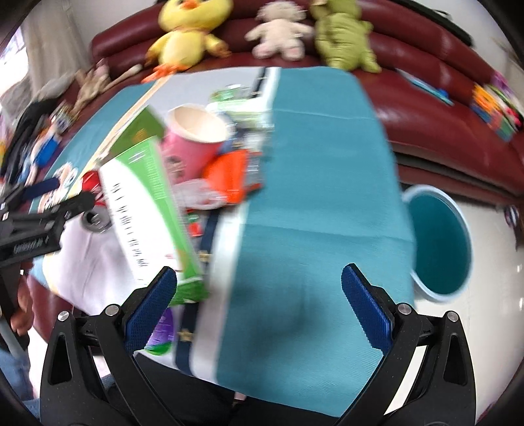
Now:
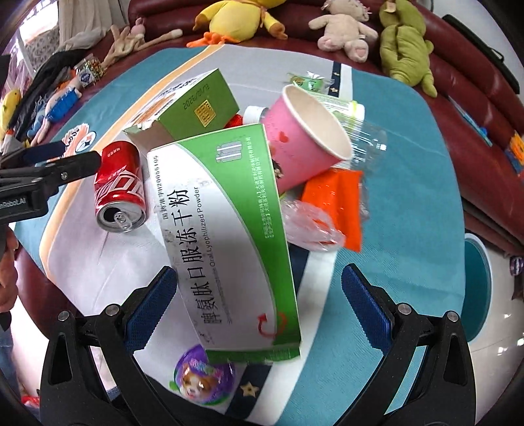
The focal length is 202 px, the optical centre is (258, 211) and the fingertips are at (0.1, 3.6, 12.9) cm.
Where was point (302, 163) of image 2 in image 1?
[193, 154]
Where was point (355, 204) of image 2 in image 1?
[238, 173]
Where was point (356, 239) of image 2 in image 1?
[238, 197]
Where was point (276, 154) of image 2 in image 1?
[177, 152]
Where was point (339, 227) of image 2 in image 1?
[224, 190]
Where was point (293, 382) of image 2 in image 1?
[220, 323]
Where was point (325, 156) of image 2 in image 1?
[204, 145]
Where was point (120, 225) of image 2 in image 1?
[98, 227]
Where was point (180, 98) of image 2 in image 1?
[124, 131]
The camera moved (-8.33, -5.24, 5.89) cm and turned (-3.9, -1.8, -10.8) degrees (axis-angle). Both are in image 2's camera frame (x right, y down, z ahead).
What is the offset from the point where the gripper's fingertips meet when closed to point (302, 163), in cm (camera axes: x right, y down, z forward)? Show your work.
Match in image 1: (193, 154)
Lens distortion: too large to triangulate
Depth by eye ≈ 13.9 cm
Right of the camera = (x - centre x) × depth / focal length = (302 - 258) × 13.9 / 202 = 3.0 cm
Down from the camera = (y - centre y) × depth / focal length = (163 - 211) × 13.9 / 202 = -3.3 cm
Offset = (right, down, depth) - fingertips = (3.0, -3.3, 13.9) - (0.1, 3.6, 12.9) = (2.9, -6.9, 1.0) cm
Between the fingers? no
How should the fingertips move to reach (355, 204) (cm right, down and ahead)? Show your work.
Match in image 1: (238, 173)
Lens distortion: too large to triangulate
Depth by eye ≈ 15.1 cm
Right of the camera ≈ 7.8 cm
Down from the camera ≈ -0.6 cm
Offset = (right, down, depth) - fingertips = (7.8, -0.6, 15.1) - (0.1, 3.6, 12.9) = (7.7, -4.2, 2.2) cm
Between the fingers? no
